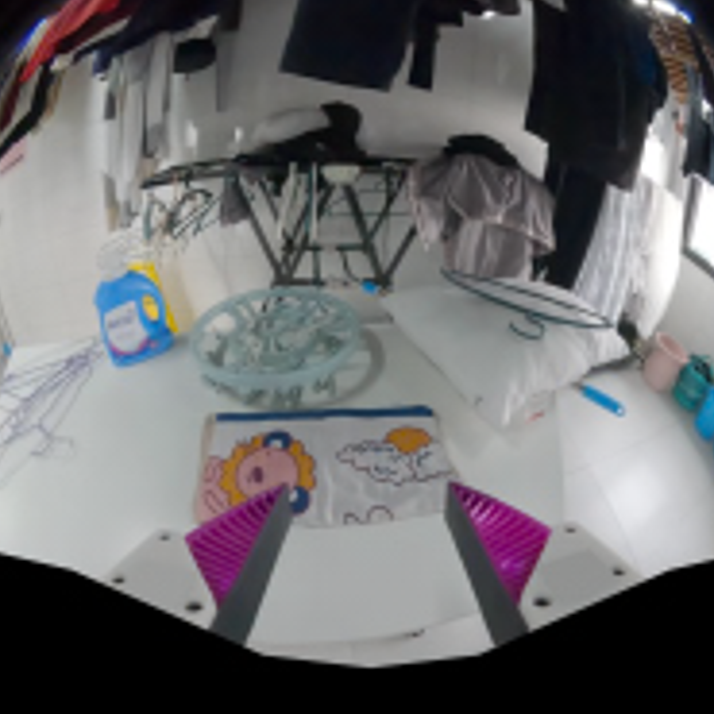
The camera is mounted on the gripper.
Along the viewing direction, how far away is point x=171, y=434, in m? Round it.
0.46 meters
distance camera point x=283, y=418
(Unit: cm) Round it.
50 centimeters
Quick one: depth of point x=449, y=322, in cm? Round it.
56 centimeters
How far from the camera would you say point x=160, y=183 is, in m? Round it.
0.88 meters
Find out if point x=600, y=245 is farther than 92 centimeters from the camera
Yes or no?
Yes
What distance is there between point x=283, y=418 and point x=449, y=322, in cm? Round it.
31 centimeters
